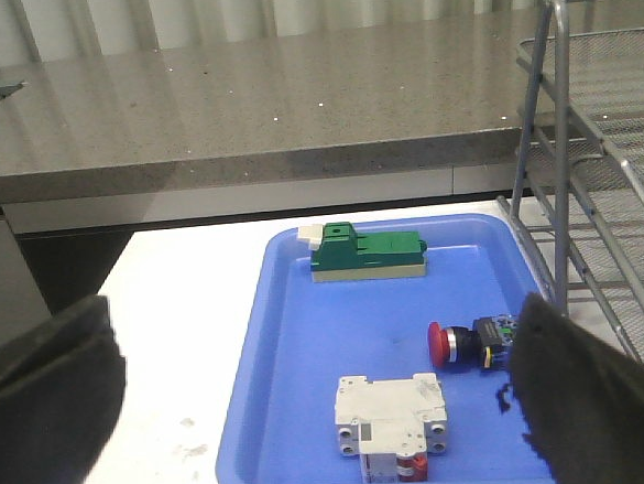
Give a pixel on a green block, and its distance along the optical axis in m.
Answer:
(367, 253), 0.545 m

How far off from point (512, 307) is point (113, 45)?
1039mm

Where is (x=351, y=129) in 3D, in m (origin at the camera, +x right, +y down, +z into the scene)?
(0.037, -0.140, 0.669)

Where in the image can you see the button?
[471,341]

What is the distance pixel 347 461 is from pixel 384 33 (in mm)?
878

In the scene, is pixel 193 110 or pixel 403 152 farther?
pixel 193 110

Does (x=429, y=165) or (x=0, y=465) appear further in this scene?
(x=429, y=165)

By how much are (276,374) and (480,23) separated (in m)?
0.84

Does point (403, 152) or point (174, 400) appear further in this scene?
point (403, 152)

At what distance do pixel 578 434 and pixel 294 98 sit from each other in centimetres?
74.7

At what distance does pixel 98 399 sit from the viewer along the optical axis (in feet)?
0.32

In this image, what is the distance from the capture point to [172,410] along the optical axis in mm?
450

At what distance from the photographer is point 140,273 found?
62.2cm

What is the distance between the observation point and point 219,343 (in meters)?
0.51

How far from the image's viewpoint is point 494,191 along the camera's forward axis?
66.6cm

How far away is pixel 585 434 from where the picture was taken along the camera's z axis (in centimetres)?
8.6

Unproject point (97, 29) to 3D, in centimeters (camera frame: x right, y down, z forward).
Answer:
(-47.9, -45.3, 115.0)

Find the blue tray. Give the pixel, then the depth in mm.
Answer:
(302, 341), 496 mm

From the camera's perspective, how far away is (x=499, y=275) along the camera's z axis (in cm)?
53.2

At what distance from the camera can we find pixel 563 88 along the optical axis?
394 millimetres
